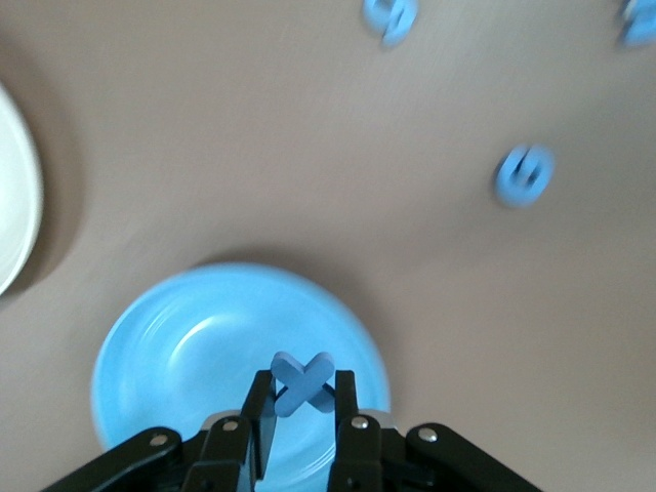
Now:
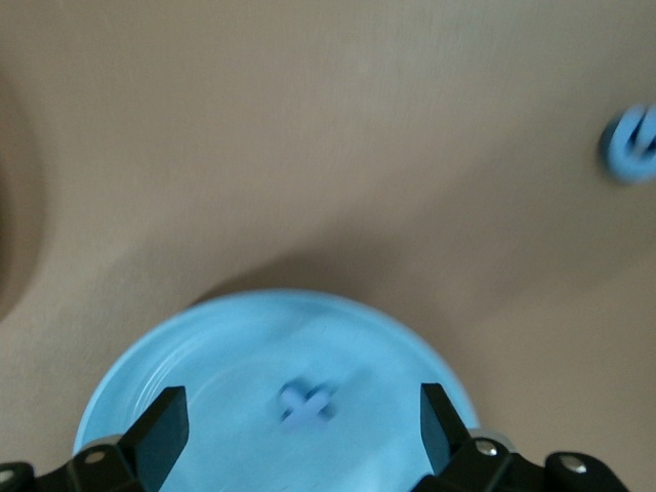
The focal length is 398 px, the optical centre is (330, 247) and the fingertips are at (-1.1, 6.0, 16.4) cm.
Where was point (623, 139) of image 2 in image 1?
[508, 171]
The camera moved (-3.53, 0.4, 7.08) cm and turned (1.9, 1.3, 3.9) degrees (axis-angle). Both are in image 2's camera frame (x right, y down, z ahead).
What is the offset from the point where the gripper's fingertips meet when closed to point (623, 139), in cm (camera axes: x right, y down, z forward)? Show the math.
Match in image 1: (508, 171)
Lens distortion: small
Without the rotation = (508, 171) rotated by (-1.9, -1.3, -3.9) degrees = (491, 174)
Parallax in x = 491 − 623 = -132 px
Pixels from centre = 491 − 330 = 161 px
Depth = (focal length × move right − pixels from centre × move ahead) ÷ parallax = (398 × (-3.53) − 161 × 7.08) ÷ (-132) = (-1404.94 − 1139.88) ÷ (-132) = -2544.82 ÷ (-132) = 19.3 cm
Right of the camera ≈ 14.4 cm
Down from the camera ≈ -5.3 cm
From the fingertips = (right, down, depth) − fingertips = (14.4, -5.3, 19.3) − (-1.1, 6.0, 16.4) = (15.5, -11.3, 2.9) cm
Between the fingers? no
